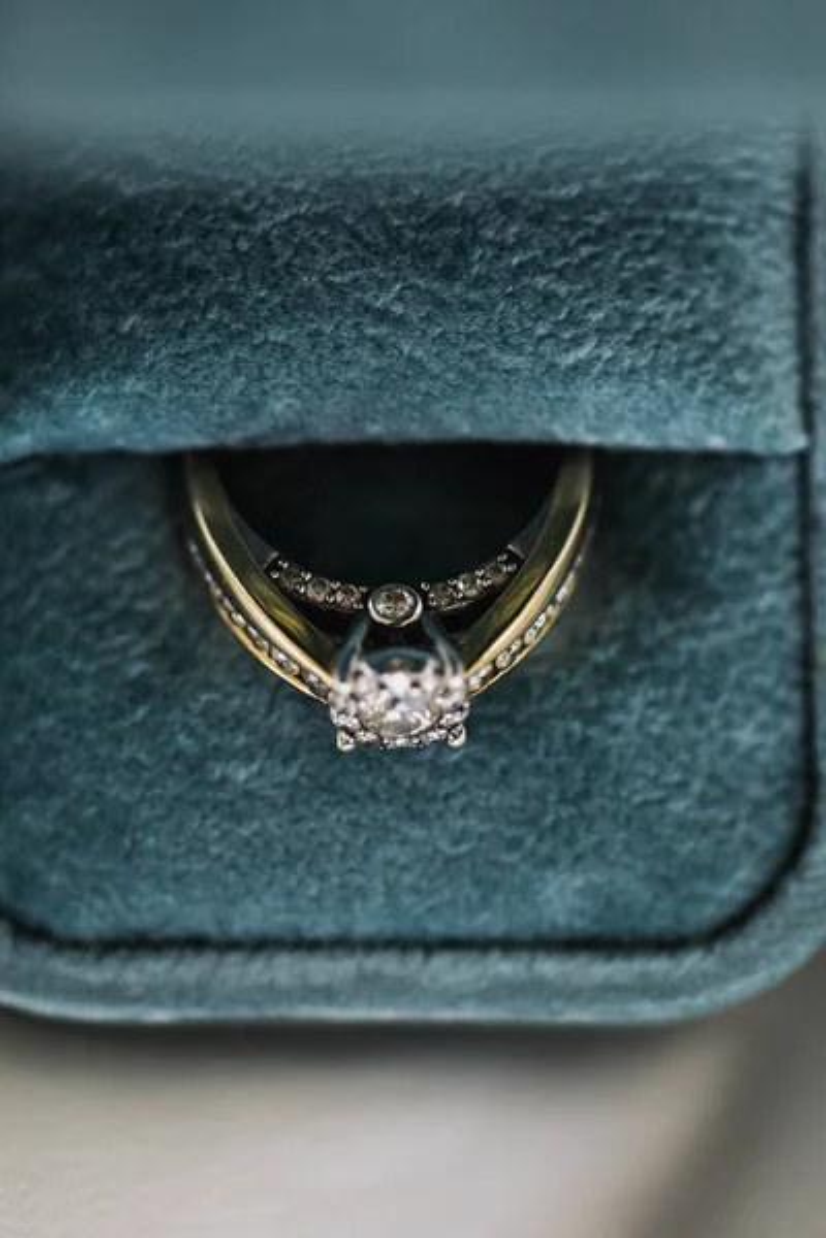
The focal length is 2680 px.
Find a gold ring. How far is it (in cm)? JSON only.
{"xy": [391, 624], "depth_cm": 13.7}
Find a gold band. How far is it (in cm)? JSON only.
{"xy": [323, 648], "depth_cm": 13.7}
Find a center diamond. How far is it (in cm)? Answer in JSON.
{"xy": [399, 700], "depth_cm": 13.3}
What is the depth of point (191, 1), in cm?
12.8
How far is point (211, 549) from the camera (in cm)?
14.0
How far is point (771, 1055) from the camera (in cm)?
14.6
